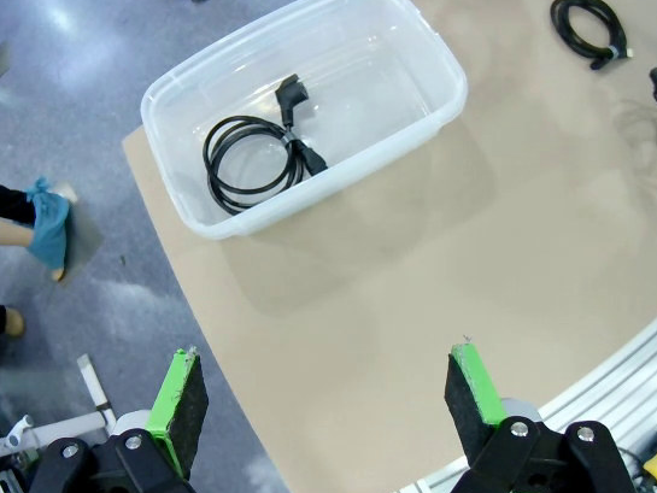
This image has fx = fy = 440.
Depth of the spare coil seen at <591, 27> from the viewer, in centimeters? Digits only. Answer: 52.6
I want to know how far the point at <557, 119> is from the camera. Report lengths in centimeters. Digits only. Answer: 51.2
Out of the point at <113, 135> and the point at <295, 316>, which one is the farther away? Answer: point at <113, 135>
